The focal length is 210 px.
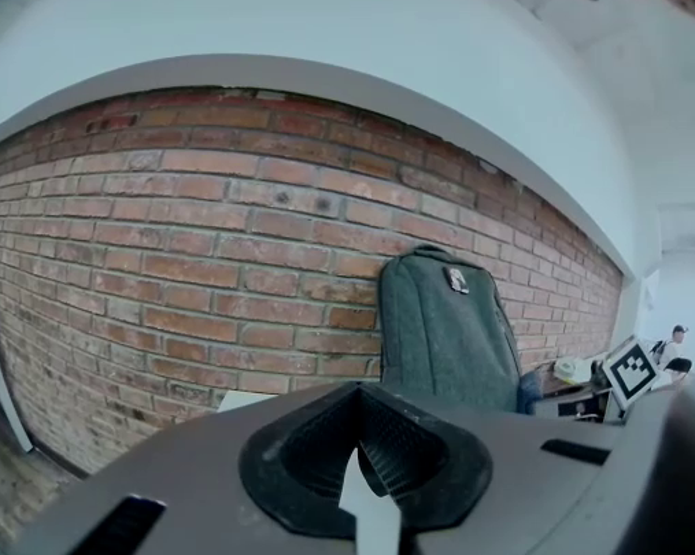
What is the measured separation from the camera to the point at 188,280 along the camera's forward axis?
0.370 metres

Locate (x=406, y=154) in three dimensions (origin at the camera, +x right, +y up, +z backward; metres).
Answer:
(0.141, 0.299, -0.446)

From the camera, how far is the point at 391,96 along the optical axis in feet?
1.063

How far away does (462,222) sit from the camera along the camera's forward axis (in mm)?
493

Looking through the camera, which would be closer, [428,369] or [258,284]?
[428,369]

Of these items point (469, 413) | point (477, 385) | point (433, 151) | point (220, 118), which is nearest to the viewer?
point (469, 413)

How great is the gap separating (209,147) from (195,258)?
0.242 meters

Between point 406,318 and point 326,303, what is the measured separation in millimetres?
191

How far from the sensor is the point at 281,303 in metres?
0.415

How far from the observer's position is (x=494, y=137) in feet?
1.156

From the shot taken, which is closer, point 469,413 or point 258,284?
point 469,413

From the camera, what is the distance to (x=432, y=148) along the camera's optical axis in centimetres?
45.9

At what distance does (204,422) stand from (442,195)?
0.573 metres

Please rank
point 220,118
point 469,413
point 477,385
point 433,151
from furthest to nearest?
point 433,151, point 220,118, point 477,385, point 469,413

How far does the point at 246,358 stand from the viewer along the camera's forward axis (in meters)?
0.405

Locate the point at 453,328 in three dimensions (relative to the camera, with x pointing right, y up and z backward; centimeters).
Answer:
(16.2, -7.7, -28.9)

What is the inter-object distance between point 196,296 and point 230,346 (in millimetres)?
127

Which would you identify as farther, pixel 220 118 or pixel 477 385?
pixel 220 118

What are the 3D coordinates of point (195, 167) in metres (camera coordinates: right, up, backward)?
(-0.325, 0.236, -0.356)

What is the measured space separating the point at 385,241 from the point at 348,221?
0.094 m

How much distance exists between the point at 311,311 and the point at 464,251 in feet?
1.364

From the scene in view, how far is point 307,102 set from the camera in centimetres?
38.9

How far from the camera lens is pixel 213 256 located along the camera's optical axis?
38.0 centimetres
